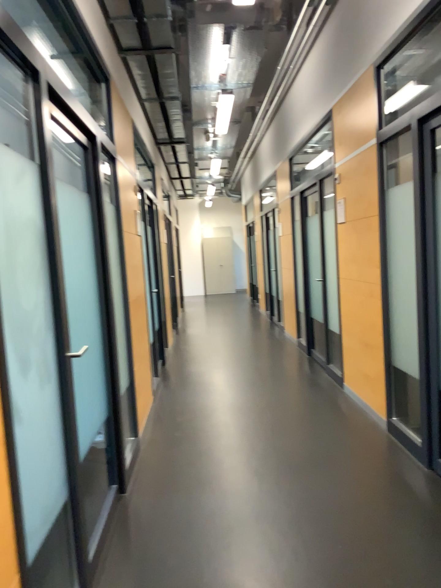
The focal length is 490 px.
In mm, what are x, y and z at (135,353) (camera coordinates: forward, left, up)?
(3709, 653, -467)

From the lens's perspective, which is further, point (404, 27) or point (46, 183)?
point (404, 27)

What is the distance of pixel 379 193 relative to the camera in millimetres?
3486

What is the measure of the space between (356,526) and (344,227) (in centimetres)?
231

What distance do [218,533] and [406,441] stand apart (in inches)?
61.6

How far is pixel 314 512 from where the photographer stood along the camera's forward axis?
8.25ft

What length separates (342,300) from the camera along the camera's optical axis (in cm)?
418

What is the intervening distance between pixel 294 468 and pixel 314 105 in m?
3.45

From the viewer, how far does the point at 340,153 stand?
13.1ft

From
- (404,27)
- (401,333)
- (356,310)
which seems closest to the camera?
(404,27)

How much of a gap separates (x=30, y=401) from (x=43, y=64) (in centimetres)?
122

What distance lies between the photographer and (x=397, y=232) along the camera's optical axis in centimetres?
314

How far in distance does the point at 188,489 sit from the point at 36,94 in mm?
2198

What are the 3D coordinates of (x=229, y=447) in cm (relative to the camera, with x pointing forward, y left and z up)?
(340, -6, -109)

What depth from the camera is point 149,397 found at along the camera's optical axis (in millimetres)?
4242

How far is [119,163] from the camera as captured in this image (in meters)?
3.48

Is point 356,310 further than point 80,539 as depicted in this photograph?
Yes

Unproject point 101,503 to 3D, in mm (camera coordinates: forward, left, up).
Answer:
(2635, 650, -1138)

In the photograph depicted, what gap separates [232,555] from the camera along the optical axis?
2199 mm

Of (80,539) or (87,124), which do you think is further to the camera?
(87,124)

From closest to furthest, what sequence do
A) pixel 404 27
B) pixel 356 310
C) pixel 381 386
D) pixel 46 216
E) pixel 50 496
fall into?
1. pixel 50 496
2. pixel 46 216
3. pixel 404 27
4. pixel 381 386
5. pixel 356 310

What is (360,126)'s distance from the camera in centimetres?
355

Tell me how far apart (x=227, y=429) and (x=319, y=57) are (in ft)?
11.2
